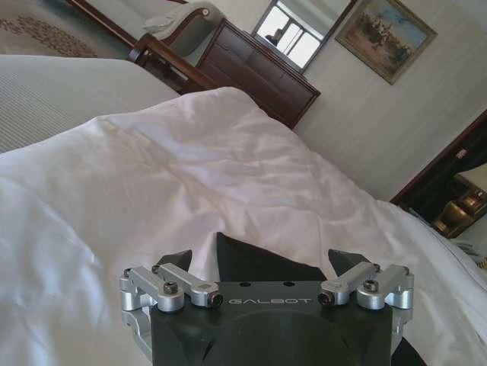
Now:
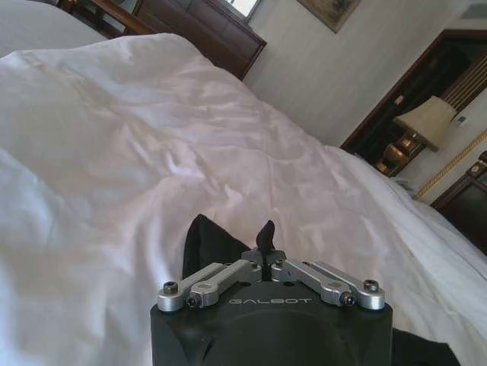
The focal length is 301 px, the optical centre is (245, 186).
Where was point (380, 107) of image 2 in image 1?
[439, 161]
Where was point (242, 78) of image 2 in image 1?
[293, 126]
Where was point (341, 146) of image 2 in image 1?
[393, 200]
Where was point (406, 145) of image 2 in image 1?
[470, 204]
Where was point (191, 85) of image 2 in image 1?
[245, 139]
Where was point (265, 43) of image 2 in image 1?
[318, 93]
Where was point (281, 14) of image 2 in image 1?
[336, 67]
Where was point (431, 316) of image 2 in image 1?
out of view
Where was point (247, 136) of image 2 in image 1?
[298, 195]
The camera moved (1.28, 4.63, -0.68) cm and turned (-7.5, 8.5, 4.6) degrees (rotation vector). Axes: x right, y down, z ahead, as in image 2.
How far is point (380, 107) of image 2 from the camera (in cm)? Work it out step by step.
Match in image 1: (439, 161)
Lens distortion: small
Without the rotation = (439, 161) rotated by (7.5, -8.5, -4.6) degrees = (380, 111)
Parallax in y = 111 - 107 = 4 px, too small to triangulate
Depth by eye ~ 354.8 cm
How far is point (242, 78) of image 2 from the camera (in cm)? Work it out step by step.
Match in image 1: (293, 126)
Lens distortion: small
Without the rotation = (293, 126) rotated by (7.5, -8.5, -4.6) degrees = (242, 83)
Parallax in y = 83 - 78 = 5 px, too small to triangulate
Depth by eye ~ 298.3 cm
